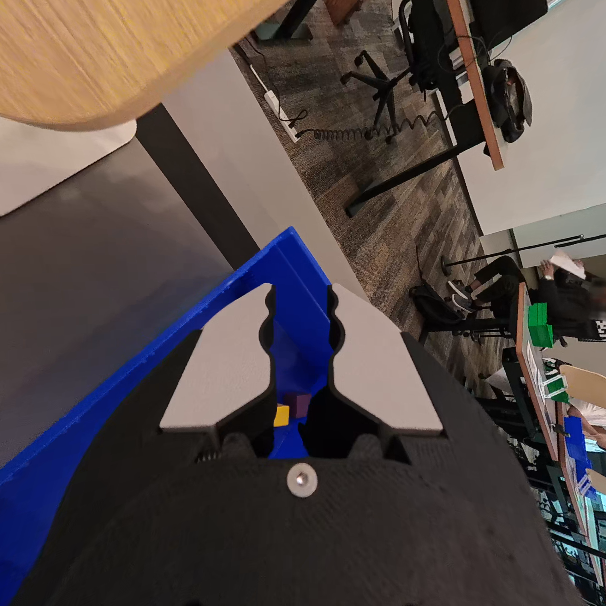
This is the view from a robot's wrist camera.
Operator: Please report the distance between the lens and pixel (391, 198).
Robot: 218.9 cm
Operator: Please report the distance between the lens and pixel (24, 323).
Robot: 17.6 cm
Operator: Please report the distance between the lens and pixel (0, 599).
Robot: 14.9 cm
Operator: Please report the distance between the lens and pixel (346, 4).
Robot: 178.8 cm
Operator: Please report the distance between the lens and pixel (216, 124).
Robot: 29.9 cm
Operator: Please report the distance between the lens and pixel (312, 474).
Robot: 5.1 cm
